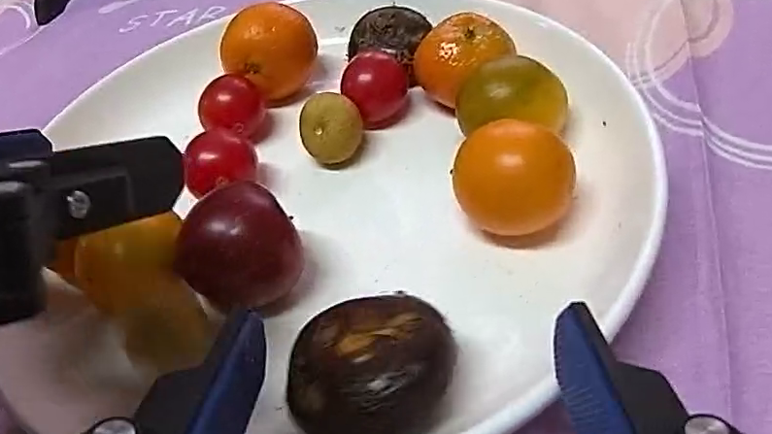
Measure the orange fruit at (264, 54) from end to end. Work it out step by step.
Physical span ≈ 3.8 cm
Edge pixels: (248, 79), (295, 9)
Span in the image = √((295 - 248)² + (79 - 9)²) = 84 px
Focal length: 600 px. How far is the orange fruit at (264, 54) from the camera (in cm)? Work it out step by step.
Depth = focal length · physical span / span in the image = 600 · 3.8 / 84 = 27.1 cm
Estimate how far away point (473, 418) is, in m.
0.127
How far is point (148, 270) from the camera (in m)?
0.167
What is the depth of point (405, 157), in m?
0.232
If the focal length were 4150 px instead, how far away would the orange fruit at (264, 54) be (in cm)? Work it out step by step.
Depth = focal length · physical span / span in the image = 4150 · 3.8 / 84 = 187.7 cm
